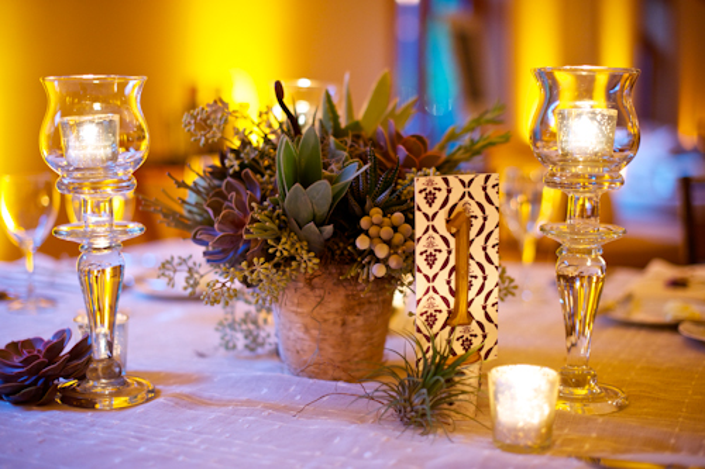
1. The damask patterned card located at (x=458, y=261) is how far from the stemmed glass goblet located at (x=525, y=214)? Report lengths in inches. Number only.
22.1
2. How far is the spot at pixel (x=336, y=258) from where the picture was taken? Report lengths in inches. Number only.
35.3
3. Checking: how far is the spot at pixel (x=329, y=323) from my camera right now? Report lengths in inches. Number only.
36.5
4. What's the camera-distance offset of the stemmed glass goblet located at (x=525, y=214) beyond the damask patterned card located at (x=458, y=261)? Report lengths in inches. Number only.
21.2
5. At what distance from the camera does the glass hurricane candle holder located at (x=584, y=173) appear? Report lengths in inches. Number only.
33.8
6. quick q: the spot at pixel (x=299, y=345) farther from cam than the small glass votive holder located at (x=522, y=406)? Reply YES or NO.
YES
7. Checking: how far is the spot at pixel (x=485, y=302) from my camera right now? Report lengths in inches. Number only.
34.8
